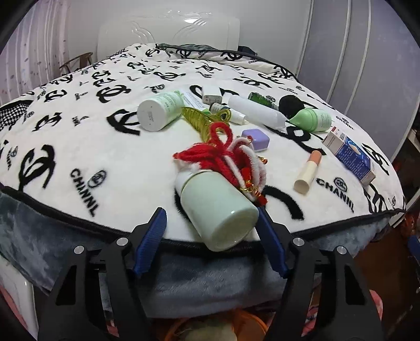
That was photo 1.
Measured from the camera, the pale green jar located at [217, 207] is 9 cm away.
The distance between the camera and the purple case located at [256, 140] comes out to 19 cm.
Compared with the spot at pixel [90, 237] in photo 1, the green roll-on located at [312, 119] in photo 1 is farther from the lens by 15 cm.
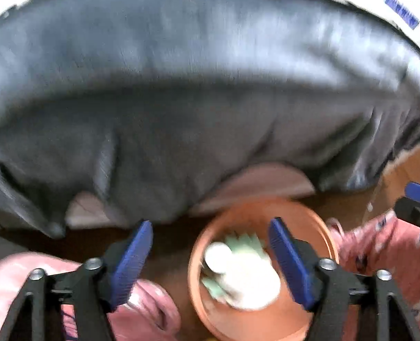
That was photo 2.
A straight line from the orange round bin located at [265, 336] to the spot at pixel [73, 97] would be 39 cm long.
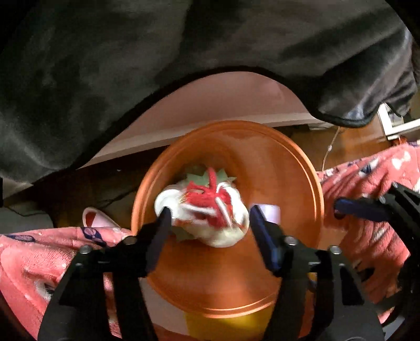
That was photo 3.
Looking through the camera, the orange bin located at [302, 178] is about 19 cm away.
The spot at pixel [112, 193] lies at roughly 37 cm from the camera.
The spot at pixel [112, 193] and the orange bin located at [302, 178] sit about 43 cm from each other.
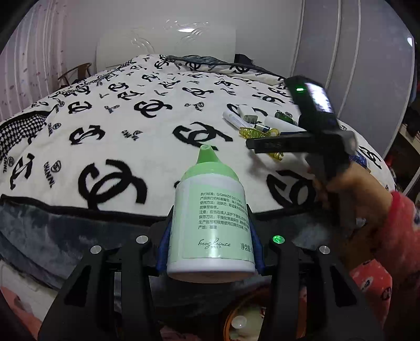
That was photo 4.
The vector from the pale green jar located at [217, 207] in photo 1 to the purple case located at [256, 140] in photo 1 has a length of 13 cm.
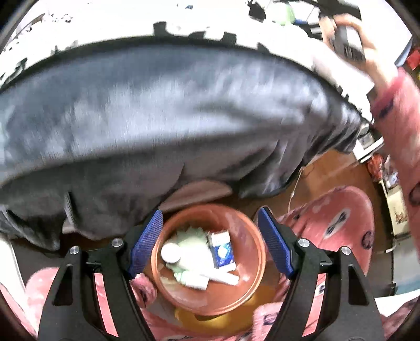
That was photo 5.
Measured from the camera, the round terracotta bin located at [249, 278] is 30 cm away.
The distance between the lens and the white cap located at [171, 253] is 29 cm.
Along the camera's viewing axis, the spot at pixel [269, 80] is 12 cm out.
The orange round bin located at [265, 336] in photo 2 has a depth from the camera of 26 cm.
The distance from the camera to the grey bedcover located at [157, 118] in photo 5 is 10 cm.
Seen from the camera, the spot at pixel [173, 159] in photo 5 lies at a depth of 13 cm.
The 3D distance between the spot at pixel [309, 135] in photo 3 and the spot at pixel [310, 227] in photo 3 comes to 44 cm.
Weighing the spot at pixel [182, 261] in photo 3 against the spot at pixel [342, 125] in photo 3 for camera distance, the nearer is the spot at pixel [342, 125] in photo 3.
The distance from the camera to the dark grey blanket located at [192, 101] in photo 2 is 12 cm.
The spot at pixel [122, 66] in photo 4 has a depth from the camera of 80 cm.
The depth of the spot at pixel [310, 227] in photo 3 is 19 cm.
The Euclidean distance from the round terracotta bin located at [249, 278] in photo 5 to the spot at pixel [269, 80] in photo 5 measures 38 cm.
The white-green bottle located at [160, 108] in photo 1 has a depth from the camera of 19 cm.
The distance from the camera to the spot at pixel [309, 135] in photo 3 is 51 cm.
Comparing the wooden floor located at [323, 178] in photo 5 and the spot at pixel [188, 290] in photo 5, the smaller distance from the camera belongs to the spot at pixel [188, 290] in photo 5.
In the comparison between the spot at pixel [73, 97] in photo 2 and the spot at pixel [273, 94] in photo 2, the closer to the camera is the spot at pixel [73, 97] in photo 2.
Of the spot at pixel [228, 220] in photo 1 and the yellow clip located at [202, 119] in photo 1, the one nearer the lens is the spot at pixel [228, 220] in photo 1.
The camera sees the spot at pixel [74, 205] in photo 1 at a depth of 11 cm.
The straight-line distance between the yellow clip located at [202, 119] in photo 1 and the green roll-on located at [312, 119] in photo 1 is 20 cm.
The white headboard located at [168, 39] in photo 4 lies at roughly 141 cm from the camera.
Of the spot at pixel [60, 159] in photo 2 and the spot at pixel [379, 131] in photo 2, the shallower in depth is the spot at pixel [60, 159] in photo 2.
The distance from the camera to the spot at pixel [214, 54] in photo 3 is 9 cm.
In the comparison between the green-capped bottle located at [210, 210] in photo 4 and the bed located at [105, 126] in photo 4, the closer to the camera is the green-capped bottle.
